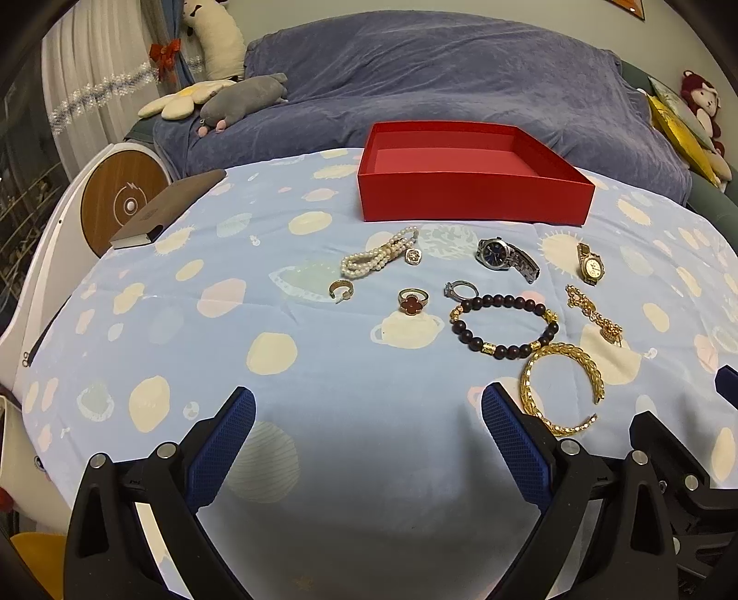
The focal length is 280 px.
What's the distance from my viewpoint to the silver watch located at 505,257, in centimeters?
20.0
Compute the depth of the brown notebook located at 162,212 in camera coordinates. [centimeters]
34.3
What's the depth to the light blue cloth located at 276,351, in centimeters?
17.5
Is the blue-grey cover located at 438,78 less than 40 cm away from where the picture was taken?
no
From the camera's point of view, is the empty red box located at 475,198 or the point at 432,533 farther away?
empty red box located at 475,198
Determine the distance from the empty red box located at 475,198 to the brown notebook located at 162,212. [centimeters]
44.2
